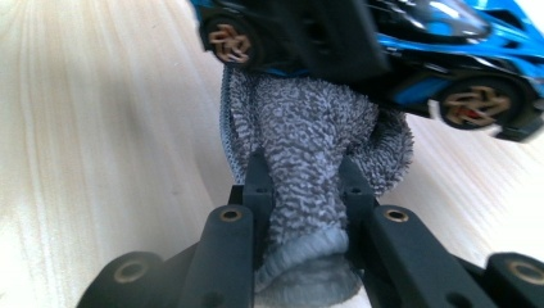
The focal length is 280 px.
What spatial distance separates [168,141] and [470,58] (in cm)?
14.9

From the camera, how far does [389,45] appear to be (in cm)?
9.0

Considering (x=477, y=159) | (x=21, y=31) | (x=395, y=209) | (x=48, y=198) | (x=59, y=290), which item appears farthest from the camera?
(x=21, y=31)

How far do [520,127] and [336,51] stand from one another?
6.5cm

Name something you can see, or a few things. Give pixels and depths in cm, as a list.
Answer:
- car (443, 44): 9.1 cm
- bunched grey cloth (308, 140): 8.2 cm

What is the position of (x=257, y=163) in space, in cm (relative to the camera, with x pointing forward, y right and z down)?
(8.7, -0.4, 0.3)

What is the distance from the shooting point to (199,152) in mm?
165

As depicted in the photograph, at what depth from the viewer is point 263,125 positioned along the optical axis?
3.63 inches

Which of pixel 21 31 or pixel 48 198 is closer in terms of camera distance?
pixel 48 198

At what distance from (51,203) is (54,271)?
35mm

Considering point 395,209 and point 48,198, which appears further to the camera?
point 48,198

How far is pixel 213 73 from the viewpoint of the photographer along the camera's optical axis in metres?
0.200

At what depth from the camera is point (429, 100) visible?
3.79 inches

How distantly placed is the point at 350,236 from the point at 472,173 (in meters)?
0.144

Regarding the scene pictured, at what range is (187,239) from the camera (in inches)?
5.44

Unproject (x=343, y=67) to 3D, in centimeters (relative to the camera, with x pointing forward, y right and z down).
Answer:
(9.0, 2.3, -2.8)

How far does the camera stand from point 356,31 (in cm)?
8.0

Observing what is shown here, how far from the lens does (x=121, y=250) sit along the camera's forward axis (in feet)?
0.436
